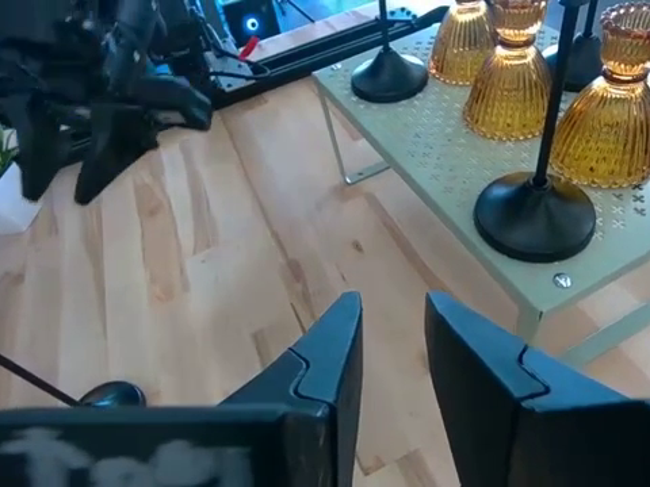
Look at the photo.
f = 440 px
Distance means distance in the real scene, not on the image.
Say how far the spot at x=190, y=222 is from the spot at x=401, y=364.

Roughly 30.8 cm

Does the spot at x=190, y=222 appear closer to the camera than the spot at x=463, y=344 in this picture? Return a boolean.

False

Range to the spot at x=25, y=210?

Roughly 58.6 cm

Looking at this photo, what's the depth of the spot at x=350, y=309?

Roughly 9.4 cm

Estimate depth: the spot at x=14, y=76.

Roughly 35.3 cm

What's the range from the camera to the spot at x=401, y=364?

Roughly 36.0 cm

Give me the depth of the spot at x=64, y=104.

Roughly 36.6 cm

